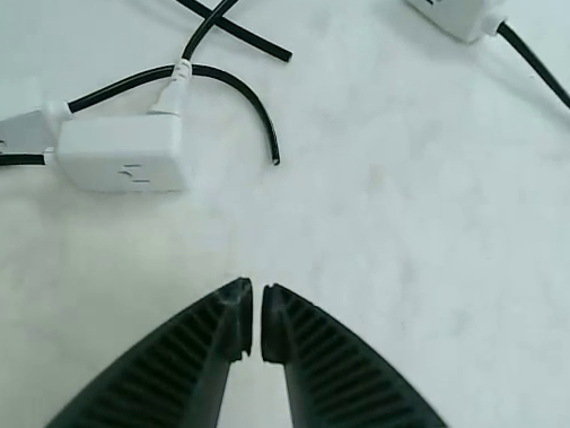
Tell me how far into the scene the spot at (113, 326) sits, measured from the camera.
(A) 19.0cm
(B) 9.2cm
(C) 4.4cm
A

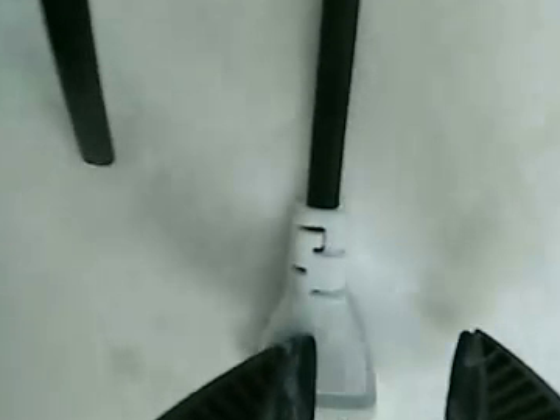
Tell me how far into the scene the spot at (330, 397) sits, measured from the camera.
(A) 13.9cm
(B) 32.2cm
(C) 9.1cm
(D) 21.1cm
A

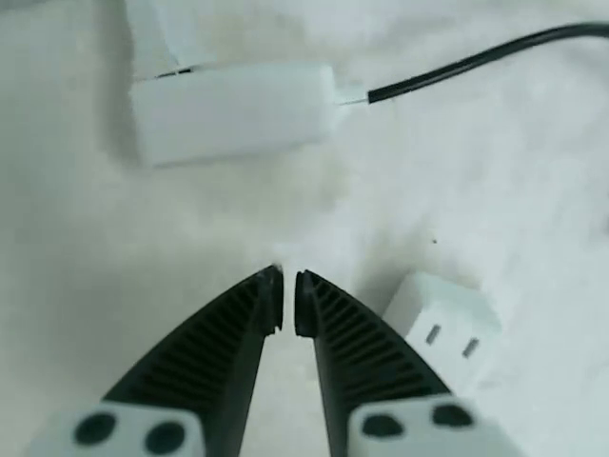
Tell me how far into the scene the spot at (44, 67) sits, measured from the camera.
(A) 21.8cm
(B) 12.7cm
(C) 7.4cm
B

